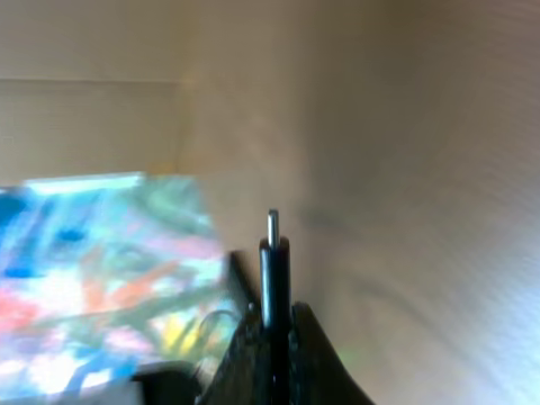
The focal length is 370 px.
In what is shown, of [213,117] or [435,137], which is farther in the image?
[213,117]

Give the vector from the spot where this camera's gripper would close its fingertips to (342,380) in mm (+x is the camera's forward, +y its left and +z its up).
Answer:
(-37, -12, 6)

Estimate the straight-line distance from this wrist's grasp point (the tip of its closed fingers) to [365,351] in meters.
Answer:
0.212

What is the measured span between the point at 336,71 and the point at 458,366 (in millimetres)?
209

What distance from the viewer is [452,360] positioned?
0.665 ft

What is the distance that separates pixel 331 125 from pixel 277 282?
0.223 metres

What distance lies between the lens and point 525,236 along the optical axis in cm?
15.9

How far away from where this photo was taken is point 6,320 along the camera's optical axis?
35.58 inches

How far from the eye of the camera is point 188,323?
1.146 m

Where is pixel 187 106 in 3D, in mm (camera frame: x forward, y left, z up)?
(778, 176, 206)

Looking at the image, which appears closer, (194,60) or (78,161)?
(194,60)

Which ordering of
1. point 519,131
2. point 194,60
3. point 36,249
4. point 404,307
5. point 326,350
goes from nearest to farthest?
1. point 326,350
2. point 519,131
3. point 404,307
4. point 194,60
5. point 36,249

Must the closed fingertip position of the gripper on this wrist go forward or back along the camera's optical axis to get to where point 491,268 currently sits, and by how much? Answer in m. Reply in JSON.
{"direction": "forward", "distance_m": 0.081}

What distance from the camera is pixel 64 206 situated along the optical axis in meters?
0.801

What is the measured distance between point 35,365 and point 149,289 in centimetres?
38.7

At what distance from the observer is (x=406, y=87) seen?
21.4 cm

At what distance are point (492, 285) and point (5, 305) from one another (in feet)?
3.449

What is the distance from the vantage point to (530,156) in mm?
155

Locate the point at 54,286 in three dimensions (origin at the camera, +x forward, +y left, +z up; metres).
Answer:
(0.901, 0.536, -0.209)

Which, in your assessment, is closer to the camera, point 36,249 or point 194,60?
point 194,60

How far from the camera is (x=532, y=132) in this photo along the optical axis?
0.501ft

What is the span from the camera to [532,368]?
16.3 centimetres

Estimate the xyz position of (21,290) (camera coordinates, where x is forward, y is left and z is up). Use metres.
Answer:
(0.876, 0.602, -0.214)

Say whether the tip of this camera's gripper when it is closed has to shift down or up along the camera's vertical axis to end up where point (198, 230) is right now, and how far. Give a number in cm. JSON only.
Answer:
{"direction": "down", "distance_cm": 3.9}

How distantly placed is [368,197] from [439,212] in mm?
60

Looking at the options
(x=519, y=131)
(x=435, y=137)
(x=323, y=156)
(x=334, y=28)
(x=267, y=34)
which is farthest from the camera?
(x=267, y=34)

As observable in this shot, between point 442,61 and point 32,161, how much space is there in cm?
78.1
